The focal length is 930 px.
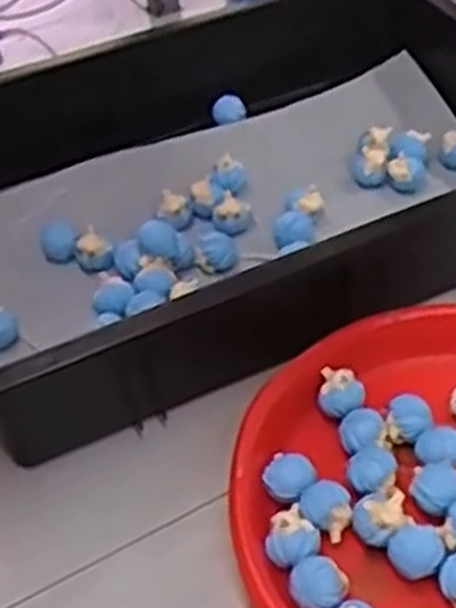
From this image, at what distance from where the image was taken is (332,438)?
55.0 cm

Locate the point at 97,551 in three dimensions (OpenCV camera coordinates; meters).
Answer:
(-0.070, 0.133, 0.506)

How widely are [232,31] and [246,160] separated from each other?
0.349 feet

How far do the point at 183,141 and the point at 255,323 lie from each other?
25.3 cm

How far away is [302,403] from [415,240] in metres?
0.119

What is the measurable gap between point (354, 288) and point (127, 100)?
275 millimetres

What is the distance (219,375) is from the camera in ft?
1.853

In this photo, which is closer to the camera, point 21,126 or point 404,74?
point 21,126

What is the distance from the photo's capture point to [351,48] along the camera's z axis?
0.783 meters

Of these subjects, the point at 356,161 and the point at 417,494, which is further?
the point at 356,161

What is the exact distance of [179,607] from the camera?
0.475 metres

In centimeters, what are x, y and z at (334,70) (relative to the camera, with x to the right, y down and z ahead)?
(9.2, -20.0, 78.6)

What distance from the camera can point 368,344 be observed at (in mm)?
561

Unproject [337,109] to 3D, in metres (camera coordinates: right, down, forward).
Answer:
(0.092, -0.163, 0.772)

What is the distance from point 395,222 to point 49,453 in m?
0.241

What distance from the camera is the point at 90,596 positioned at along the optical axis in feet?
1.611

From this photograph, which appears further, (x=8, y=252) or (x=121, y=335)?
(x=8, y=252)

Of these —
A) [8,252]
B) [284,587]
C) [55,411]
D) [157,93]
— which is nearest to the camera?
[284,587]

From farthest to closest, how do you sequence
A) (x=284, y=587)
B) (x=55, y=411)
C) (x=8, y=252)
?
1. (x=8, y=252)
2. (x=55, y=411)
3. (x=284, y=587)

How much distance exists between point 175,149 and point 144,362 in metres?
0.267

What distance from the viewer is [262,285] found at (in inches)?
20.12

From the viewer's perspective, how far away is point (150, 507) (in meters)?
0.527

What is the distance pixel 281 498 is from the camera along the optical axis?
0.493m
